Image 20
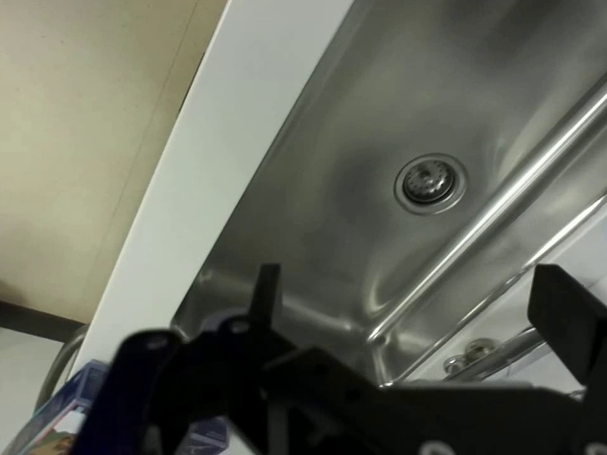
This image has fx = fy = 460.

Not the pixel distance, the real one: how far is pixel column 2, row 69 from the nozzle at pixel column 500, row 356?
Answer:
149.2 centimeters
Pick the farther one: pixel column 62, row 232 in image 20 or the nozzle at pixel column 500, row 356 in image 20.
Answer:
Pixel column 62, row 232 in image 20
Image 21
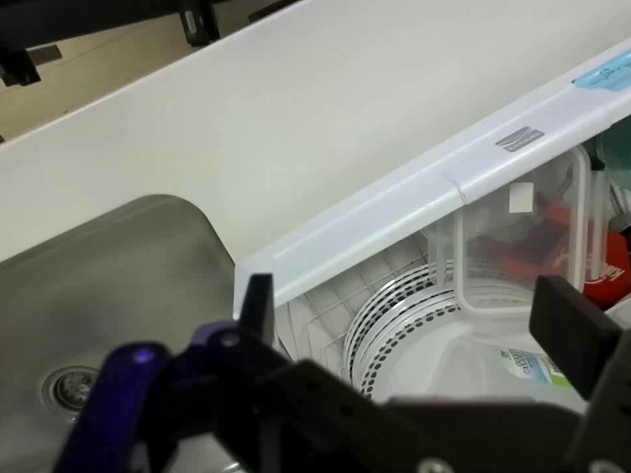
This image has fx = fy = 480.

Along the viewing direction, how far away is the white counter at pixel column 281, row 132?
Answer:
61.2 centimeters
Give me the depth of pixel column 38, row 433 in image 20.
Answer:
74.4 centimeters
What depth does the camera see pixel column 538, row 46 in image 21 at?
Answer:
62.0 centimeters
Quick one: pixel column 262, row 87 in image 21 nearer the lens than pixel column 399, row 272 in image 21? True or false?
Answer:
True
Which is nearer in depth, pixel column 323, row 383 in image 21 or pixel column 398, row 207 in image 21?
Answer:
Pixel column 323, row 383 in image 21
